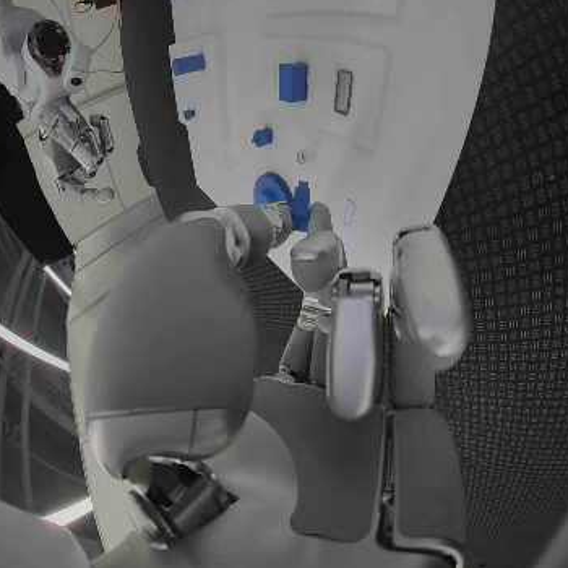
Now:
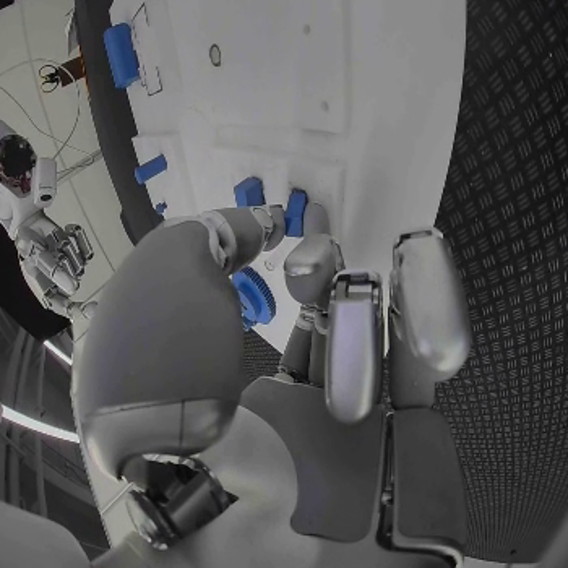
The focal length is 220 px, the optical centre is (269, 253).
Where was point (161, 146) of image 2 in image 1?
[202, 45]
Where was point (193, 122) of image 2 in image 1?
[242, 19]
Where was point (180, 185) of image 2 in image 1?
[215, 87]
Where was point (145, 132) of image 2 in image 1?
[184, 38]
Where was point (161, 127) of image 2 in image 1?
[205, 29]
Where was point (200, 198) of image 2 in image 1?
[233, 100]
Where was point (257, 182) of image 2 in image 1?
[303, 64]
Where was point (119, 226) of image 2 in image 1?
[134, 165]
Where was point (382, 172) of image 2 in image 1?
[426, 56]
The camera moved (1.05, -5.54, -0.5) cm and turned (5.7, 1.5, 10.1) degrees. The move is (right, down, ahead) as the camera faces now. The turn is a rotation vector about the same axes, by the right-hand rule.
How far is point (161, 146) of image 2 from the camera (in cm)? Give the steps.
Same point in image 1: (202, 45)
Lens distortion: too large to triangulate
Depth by eye ≈ 22.6 cm
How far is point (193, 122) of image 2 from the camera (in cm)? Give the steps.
Same point in image 1: (242, 19)
Lens distortion: too large to triangulate
Depth by eye ≈ 18.2 cm
